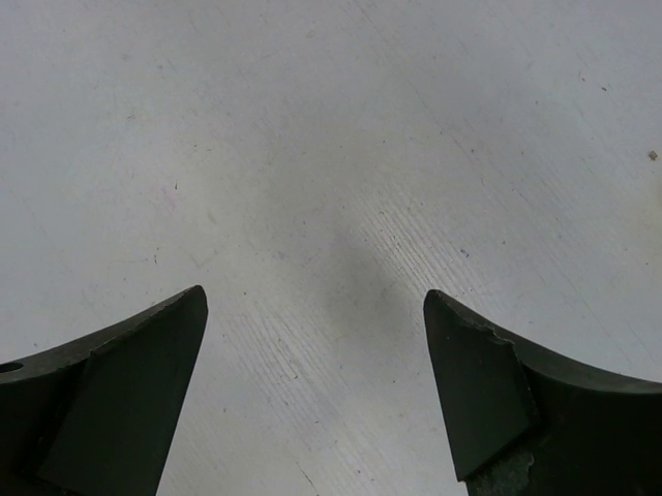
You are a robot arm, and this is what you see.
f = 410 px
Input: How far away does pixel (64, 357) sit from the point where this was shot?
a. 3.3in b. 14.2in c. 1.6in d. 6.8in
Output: a.
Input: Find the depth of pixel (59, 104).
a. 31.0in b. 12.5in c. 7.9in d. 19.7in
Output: b.
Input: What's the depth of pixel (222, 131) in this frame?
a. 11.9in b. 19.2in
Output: a.
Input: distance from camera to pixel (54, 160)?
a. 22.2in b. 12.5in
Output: b.
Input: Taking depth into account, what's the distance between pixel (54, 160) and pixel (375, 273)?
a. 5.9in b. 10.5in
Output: b.
